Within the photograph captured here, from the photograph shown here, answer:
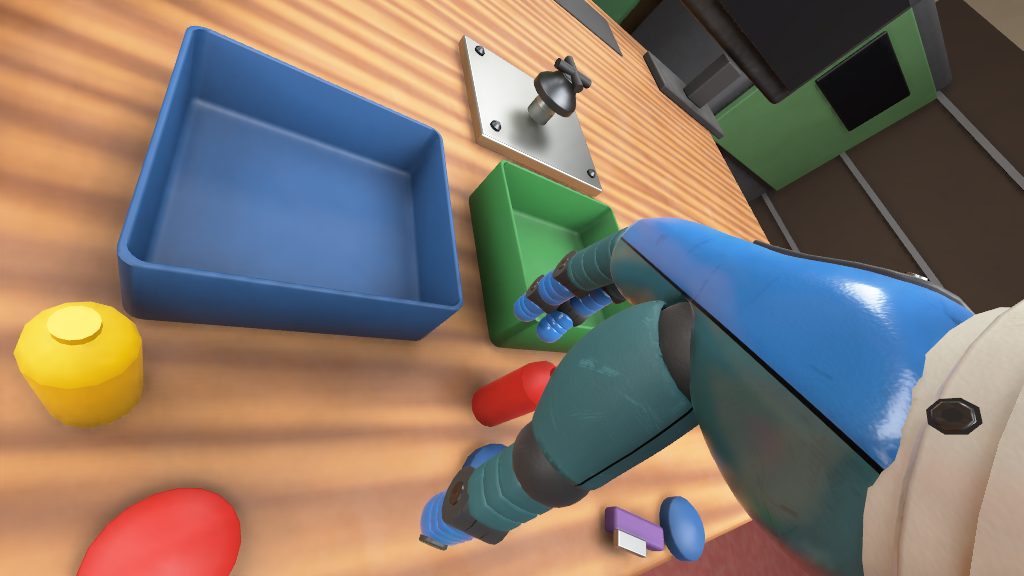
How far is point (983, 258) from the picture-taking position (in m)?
2.12

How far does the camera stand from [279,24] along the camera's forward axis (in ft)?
0.98

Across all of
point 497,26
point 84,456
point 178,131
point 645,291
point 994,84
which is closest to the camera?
point 645,291

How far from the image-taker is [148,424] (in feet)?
0.52

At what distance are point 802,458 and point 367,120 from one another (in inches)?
10.95

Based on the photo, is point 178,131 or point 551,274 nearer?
point 551,274

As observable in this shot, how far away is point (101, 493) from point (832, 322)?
0.22m

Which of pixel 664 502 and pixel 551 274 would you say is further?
pixel 664 502

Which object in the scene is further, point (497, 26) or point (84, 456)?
point (497, 26)

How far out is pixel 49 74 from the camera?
19.2cm

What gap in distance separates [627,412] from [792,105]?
9.051ft

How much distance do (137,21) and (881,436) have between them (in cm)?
36.3

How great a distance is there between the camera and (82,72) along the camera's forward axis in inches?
7.92

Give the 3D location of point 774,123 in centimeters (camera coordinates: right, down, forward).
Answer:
(149.2, -93.5, 226.3)

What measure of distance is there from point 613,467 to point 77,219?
23.9 cm

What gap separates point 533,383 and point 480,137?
0.26 meters

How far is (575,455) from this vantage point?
0.09 meters

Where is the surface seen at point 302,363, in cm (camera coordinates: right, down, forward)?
(-10.7, 3.8, 20.3)

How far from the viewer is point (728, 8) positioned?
34.32 inches

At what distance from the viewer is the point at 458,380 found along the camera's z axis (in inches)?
10.04

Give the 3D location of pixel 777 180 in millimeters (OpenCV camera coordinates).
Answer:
(1850, -749, 2774)

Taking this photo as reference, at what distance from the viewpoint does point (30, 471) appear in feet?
0.44

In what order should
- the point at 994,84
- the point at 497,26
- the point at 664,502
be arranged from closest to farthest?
the point at 664,502
the point at 497,26
the point at 994,84
